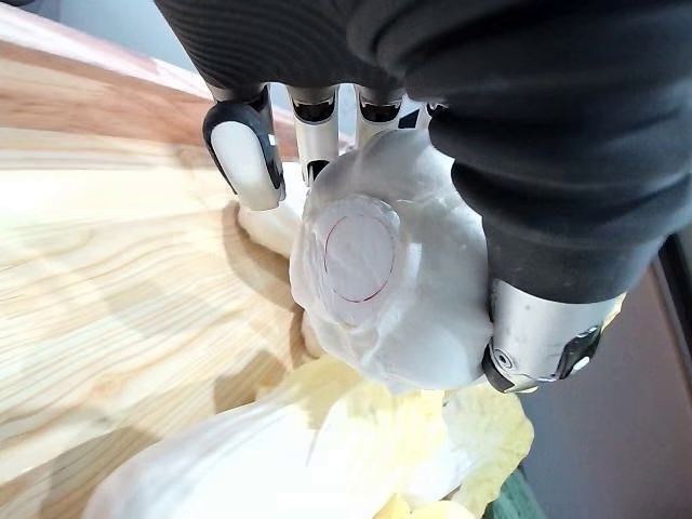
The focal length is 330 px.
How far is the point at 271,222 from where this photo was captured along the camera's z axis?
0.245 meters

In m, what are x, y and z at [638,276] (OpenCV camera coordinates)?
(0.058, 0.001, 0.067)

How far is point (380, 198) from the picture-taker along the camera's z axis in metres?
0.098

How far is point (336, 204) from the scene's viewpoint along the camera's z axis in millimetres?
101

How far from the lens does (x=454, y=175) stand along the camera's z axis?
7.0cm

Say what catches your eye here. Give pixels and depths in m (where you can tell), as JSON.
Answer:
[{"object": "bin", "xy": [109, 271]}, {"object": "cabbage", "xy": [402, 283], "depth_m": 0.092}]

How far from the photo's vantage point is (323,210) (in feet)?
0.341

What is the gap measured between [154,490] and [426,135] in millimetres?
130

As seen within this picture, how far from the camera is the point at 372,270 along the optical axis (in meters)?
0.097

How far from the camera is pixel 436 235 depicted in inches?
3.54

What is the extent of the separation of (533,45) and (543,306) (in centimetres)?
5.2

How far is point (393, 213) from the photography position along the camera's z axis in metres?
0.093

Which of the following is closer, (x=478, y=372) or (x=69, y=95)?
(x=478, y=372)

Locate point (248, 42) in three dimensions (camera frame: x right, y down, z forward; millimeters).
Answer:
(-24, -50, 72)

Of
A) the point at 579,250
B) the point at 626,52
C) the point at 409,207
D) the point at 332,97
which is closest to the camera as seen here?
the point at 626,52

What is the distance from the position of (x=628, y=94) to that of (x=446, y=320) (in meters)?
0.062

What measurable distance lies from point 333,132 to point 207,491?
146 mm

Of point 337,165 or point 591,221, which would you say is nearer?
point 591,221
